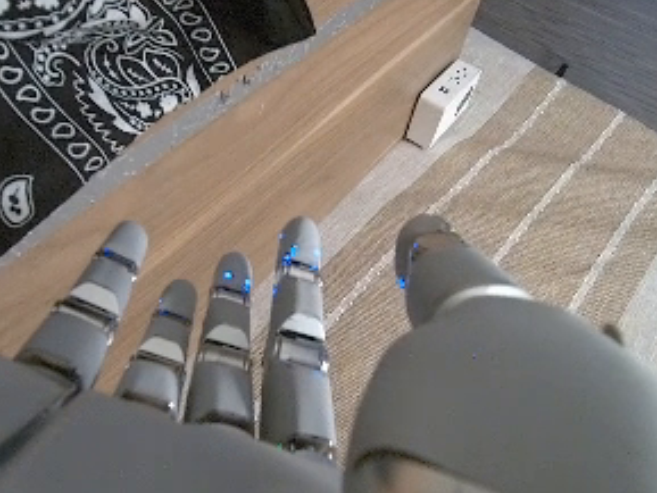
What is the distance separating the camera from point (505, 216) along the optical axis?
766 mm

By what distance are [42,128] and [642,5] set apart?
2.094m

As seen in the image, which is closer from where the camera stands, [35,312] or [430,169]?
[35,312]

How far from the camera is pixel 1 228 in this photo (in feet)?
0.701

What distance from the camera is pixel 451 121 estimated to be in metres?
0.876

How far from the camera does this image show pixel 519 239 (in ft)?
2.421

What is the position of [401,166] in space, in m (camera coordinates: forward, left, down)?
(0.803, -0.107, -0.109)

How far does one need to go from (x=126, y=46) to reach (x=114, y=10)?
0.051 ft

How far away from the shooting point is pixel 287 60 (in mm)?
422

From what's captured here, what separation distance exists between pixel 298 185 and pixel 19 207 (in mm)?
365

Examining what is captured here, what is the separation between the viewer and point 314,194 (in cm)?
61.9

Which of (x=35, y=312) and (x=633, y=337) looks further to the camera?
(x=633, y=337)

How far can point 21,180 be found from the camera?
216 mm

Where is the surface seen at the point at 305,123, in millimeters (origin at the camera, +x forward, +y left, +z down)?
(506, 25, -108)

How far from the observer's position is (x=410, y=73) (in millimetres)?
723

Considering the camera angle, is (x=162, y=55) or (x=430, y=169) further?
(x=430, y=169)

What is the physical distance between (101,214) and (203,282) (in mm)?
174

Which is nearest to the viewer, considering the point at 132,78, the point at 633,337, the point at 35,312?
the point at 132,78

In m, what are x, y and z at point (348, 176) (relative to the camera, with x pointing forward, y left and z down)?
(0.699, -0.024, -0.085)

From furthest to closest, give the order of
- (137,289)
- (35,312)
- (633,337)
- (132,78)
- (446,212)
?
(446,212), (633,337), (137,289), (35,312), (132,78)

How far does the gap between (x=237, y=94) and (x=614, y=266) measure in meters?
0.598

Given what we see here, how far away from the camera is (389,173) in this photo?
0.787m

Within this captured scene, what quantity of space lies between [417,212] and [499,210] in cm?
12.8
